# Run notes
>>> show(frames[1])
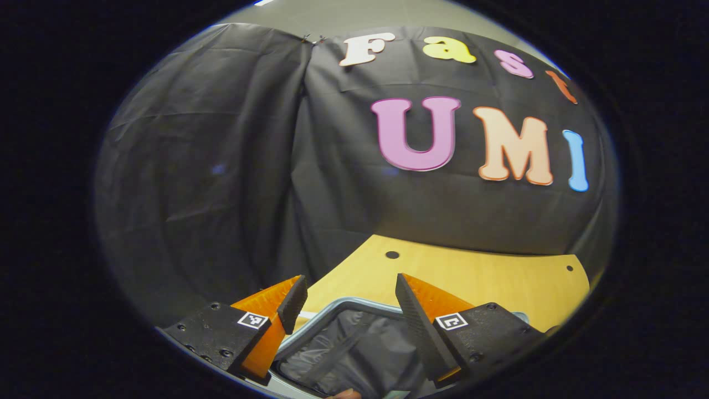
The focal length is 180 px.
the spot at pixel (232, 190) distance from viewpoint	55.1 cm
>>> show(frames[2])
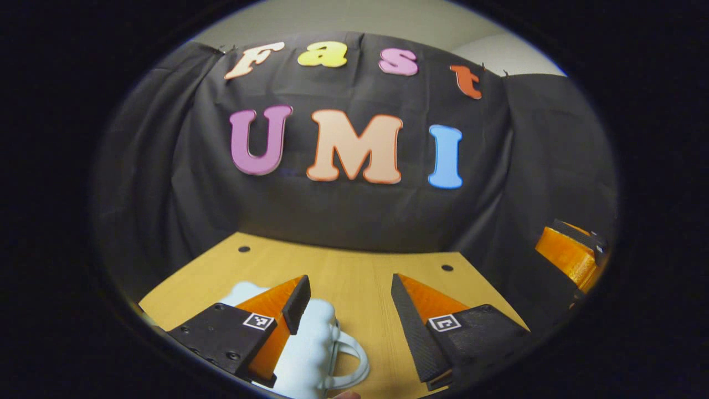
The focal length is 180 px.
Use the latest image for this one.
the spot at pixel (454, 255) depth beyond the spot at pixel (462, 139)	10.1 cm
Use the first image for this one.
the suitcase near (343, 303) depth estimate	32.8 cm
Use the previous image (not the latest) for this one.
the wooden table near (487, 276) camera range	39.8 cm
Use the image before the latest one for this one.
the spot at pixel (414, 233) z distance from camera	68.9 cm
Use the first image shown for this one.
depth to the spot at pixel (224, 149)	49.0 cm
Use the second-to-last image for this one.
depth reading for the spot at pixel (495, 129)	40.0 cm
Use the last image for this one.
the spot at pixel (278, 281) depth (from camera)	45.8 cm
